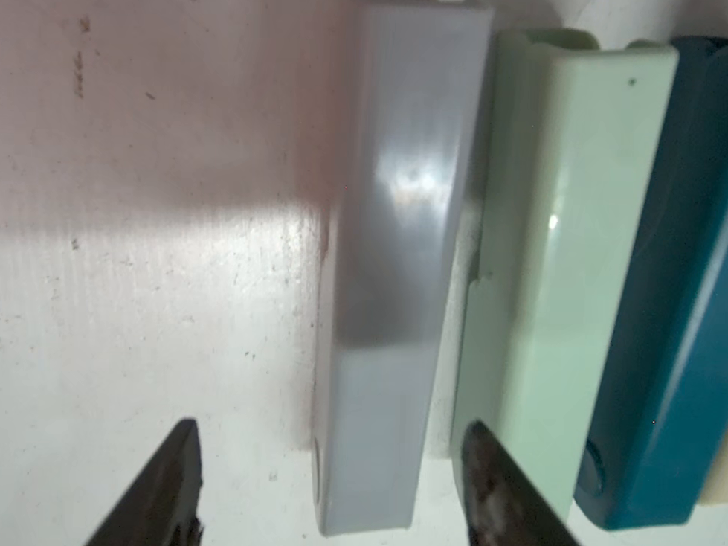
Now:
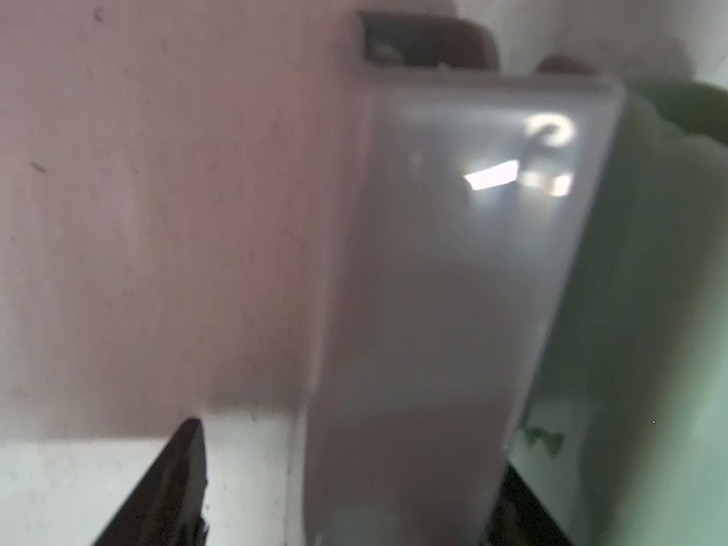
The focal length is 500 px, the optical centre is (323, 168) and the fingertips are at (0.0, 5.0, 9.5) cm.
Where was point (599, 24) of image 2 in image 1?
out of view
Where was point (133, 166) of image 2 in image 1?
[210, 95]
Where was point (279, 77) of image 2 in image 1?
[304, 33]
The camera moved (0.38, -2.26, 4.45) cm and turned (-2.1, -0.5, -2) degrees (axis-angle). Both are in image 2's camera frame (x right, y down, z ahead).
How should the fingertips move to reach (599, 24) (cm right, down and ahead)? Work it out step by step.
Same point in image 1: out of view, so can't triangulate
Depth by eye ≈ 7.6 cm
Right of the camera ≈ 4.2 cm
Down from the camera ≈ -2.0 cm
From the fingertips = (right, down, depth) - fingertips = (4.2, -2.0, 7.6) - (0.0, 5.0, 9.5) = (4.2, -7.0, -1.9) cm
Between the fingers? no
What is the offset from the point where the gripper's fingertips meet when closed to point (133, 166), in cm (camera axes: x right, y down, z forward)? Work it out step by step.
Same point in image 1: (210, 95)
Lens distortion: small, but non-square pixels can throw off triangulation
Depth by eye ≈ 8.0 cm
Right of the camera = (x - centre x) * depth / focal length = (133 - 323) * 8.0 / 500 = -3.0 cm
Down from the camera = (y - centre y) * depth / focal length = (166 - 168) * 8.0 / 500 = 0.0 cm
From the fingertips = (right, down, depth) - fingertips = (-3.0, 0.0, 8.0) - (0.0, 5.0, 9.5) = (-3.0, -5.0, -1.5) cm
Between the fingers? no
